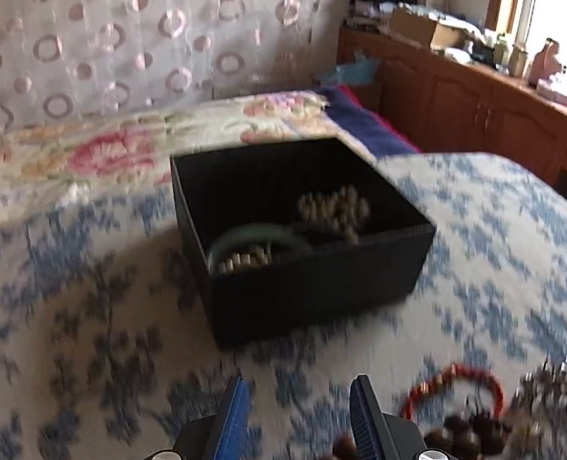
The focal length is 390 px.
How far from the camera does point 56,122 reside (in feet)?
5.769

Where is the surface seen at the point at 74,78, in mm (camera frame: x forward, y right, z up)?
(1680, -1059, 815)

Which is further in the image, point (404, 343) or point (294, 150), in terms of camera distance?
point (294, 150)

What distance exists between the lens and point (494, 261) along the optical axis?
0.903 ft

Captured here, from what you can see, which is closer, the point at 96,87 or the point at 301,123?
the point at 301,123

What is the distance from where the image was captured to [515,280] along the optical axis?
0.259 m

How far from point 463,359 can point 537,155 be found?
1.331 metres

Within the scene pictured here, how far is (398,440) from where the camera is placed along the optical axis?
7.8cm

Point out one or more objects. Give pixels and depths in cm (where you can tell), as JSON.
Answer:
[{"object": "floral quilt", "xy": [125, 146], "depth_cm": 108.0}, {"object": "red bead bracelet", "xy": [453, 389]}, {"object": "black jewelry box", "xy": [301, 234], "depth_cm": 26.1}, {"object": "wooden cabinet", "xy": [522, 115], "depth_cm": 120.6}, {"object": "green bangle", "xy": [260, 236]}]

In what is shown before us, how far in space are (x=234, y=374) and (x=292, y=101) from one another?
4.458 feet

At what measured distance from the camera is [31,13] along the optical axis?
1.378 metres

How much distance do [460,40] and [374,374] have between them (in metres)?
1.871

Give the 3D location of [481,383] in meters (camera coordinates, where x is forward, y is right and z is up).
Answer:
(0.186, 0.112, -0.083)

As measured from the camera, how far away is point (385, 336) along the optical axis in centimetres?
21.2

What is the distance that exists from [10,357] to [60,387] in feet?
0.152

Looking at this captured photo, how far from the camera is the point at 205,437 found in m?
0.079

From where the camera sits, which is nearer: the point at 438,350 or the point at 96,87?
the point at 438,350

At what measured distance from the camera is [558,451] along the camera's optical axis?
14.6cm
